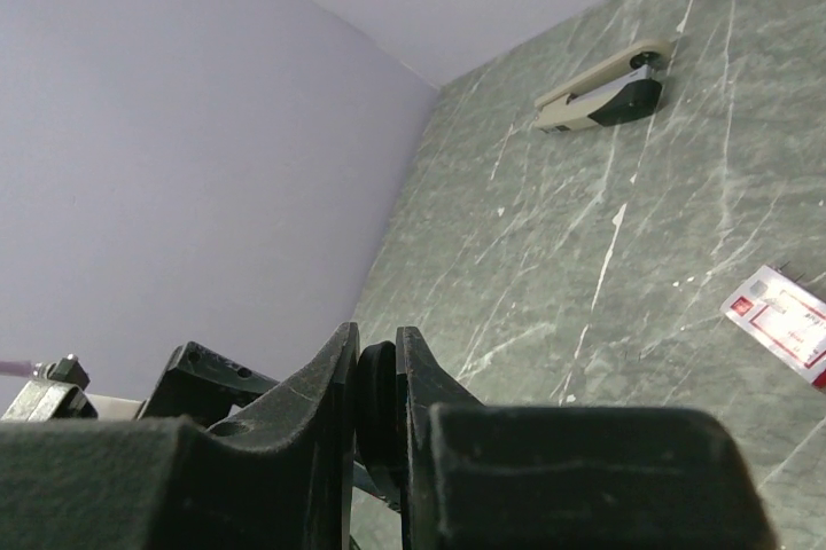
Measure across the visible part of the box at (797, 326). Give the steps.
Real span ≈ 3.8 cm
Edge pixels: (775, 355), (818, 300)
Span in the image = √((818 - 775)² + (355 - 300)²) = 70 px
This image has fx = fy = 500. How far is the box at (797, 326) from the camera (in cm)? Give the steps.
Distance from the camera = focal length · real span / span in the image = 500 · 3.8 / 70 = 27.1 cm
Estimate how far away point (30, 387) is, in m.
0.26
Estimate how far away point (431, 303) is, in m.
0.65
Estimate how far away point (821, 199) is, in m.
0.30
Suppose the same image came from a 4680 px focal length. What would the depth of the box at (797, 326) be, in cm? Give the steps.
Distance from the camera = focal length · real span / span in the image = 4680 · 3.8 / 70 = 254.1 cm
